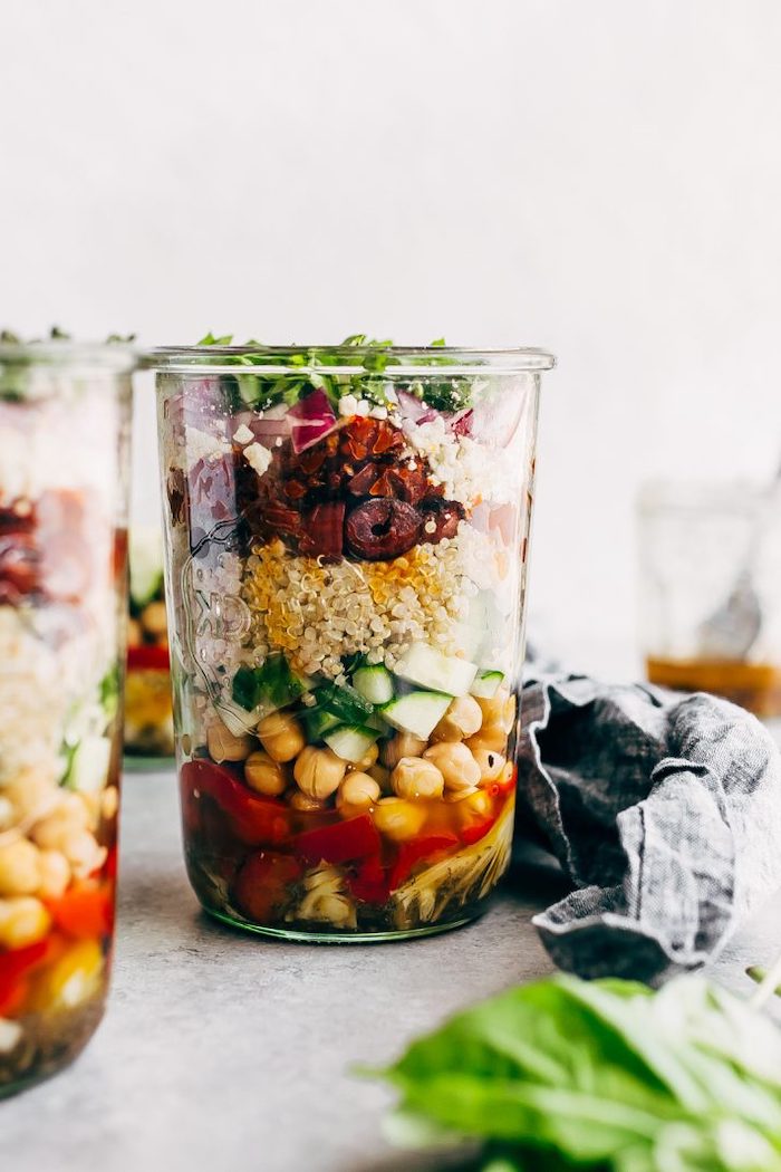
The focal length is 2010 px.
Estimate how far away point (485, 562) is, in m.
0.52
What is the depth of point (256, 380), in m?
0.51
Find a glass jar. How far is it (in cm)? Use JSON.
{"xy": [347, 626], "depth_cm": 50.3}
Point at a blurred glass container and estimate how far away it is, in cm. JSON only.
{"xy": [147, 653], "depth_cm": 67.3}
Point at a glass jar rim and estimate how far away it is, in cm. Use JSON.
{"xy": [352, 357], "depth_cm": 49.9}
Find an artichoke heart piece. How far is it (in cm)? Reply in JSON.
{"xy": [455, 876], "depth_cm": 53.4}
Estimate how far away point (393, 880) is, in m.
0.52
